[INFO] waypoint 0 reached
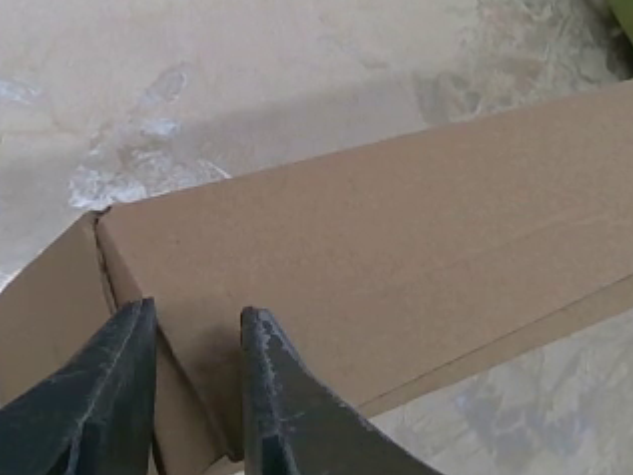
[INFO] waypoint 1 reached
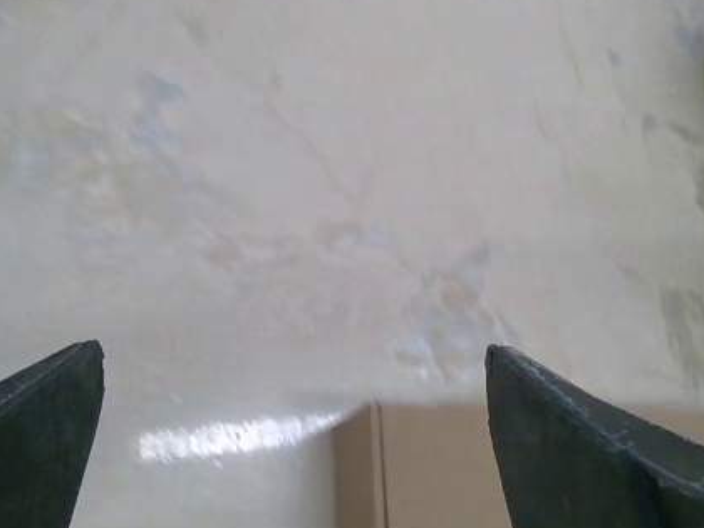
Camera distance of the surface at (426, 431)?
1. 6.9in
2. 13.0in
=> 2
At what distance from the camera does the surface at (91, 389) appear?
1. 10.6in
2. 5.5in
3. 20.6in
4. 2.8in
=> 2
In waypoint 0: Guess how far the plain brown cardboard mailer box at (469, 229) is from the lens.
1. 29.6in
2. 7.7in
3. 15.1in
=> 2
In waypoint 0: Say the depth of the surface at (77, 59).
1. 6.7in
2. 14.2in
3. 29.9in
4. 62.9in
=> 2
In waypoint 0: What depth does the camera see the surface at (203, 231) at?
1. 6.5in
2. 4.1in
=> 1
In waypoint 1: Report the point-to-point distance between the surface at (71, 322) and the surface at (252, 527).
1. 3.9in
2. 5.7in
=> 2
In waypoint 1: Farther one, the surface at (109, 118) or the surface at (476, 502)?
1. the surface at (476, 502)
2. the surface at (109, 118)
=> 2
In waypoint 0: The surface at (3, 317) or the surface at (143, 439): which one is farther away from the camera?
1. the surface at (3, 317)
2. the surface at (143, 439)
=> 1
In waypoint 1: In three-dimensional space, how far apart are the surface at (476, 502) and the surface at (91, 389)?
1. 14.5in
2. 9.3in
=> 2
